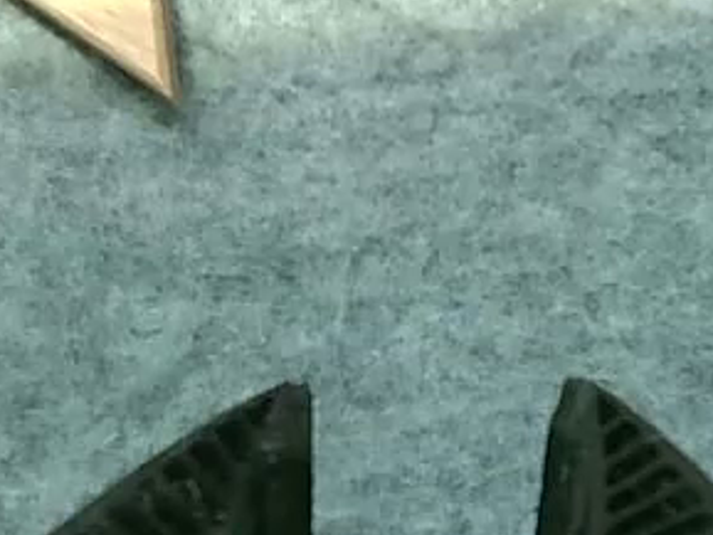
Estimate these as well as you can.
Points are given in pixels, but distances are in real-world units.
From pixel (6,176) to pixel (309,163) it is 5 cm.
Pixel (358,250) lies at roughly 17 cm from the camera.
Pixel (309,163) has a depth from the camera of 17 cm.
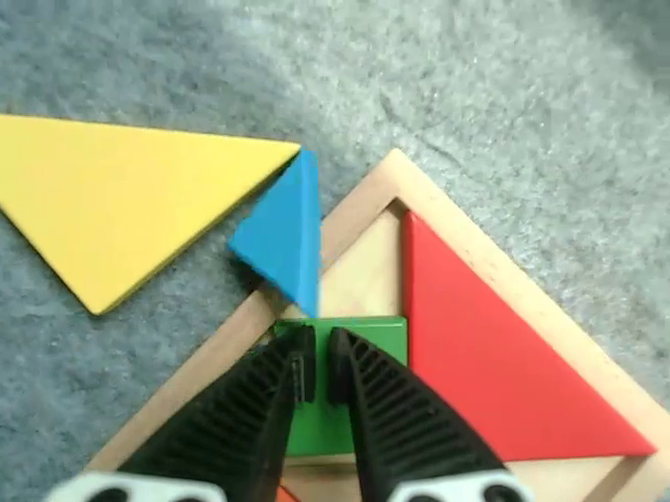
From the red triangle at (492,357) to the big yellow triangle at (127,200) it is 10 cm.
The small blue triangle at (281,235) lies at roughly 12 cm from the camera.
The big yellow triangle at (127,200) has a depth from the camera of 12 cm.
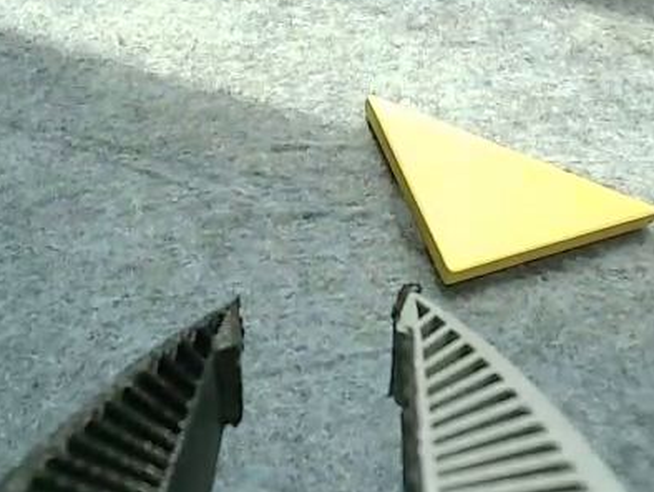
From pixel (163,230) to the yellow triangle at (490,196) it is 10 cm.
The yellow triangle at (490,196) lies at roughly 23 cm from the camera.
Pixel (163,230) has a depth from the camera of 23 cm.
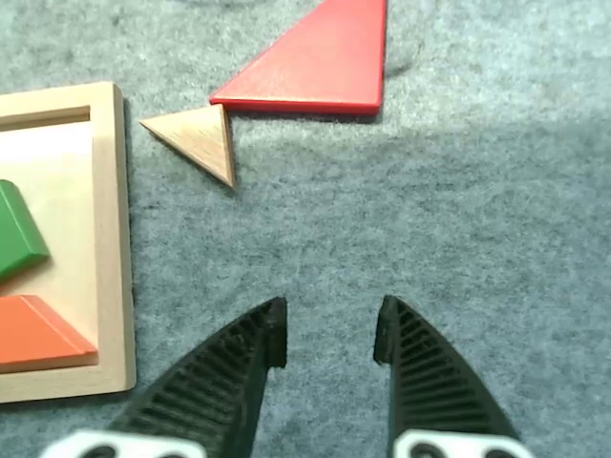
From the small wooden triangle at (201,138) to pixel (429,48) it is 10 cm.
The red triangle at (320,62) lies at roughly 17 cm from the camera.
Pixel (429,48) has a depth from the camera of 18 cm.
